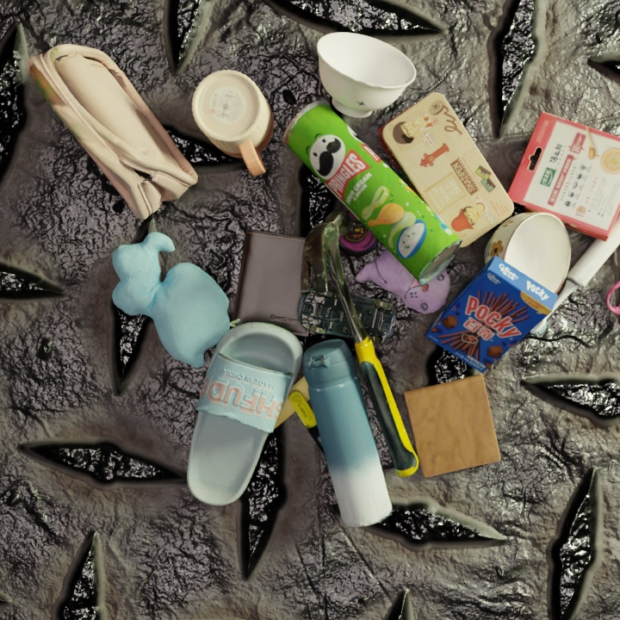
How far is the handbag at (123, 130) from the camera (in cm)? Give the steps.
Edge pixels: (55, 45), (167, 201)
Real span ≈ 20.6 cm
Span in the image = √((167 - 55)² + (201 - 45)²) = 192 px
Focal length ≈ 790 px
Depth = focal length · real span / span in the image = 790 · 20.6 / 192 = 84.8 cm
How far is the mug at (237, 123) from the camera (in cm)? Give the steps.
Edge pixels: (192, 97), (265, 170)
Real span ≈ 11.9 cm
Span in the image = √((265 - 192)² + (170 - 97)²) = 103 px
Depth = focal length · real span / span in the image = 790 · 11.9 / 103 = 91.3 cm
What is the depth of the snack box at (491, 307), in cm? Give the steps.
Edge pixels: (528, 277), (455, 356)
Real span ≈ 12.5 cm
Span in the image = √((528 - 455)² + (356 - 277)²) = 108 px
Depth = focal length · real span / span in the image = 790 · 12.5 / 108 = 91.4 cm
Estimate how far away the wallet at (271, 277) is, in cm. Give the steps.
Edge pixels: (296, 236), (296, 335)
Real span ≈ 12.1 cm
Span in the image = 335 - 236 = 99 px
Depth = focal length · real span / span in the image = 790 · 12.1 / 99 = 96.6 cm
